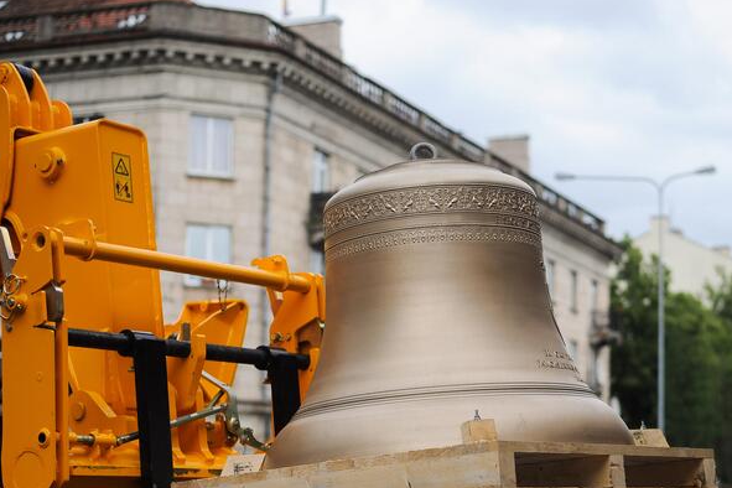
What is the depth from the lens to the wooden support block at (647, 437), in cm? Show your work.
Opposite edges: (630, 431), (669, 446)
True span across the view ≈ 16.5 cm
Apparent span = √((669 - 630)² + (446 - 431)²) = 42 px
Focal length ≈ 1670 px
Depth = focal length · true span / apparent span = 1670 · 16.5 / 42 = 656.1 cm
